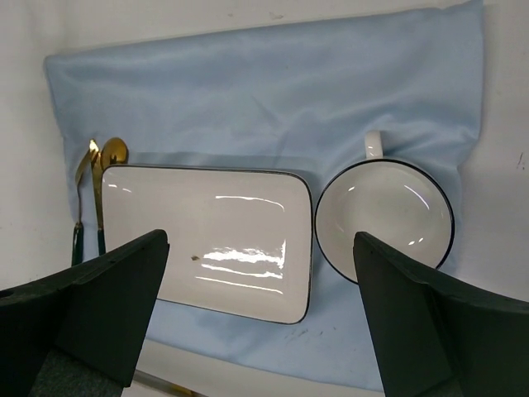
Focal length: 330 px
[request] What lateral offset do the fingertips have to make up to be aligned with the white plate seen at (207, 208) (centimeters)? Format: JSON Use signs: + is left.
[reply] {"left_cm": 6.3}
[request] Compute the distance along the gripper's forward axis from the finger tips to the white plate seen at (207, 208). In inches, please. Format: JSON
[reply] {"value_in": 5.2}
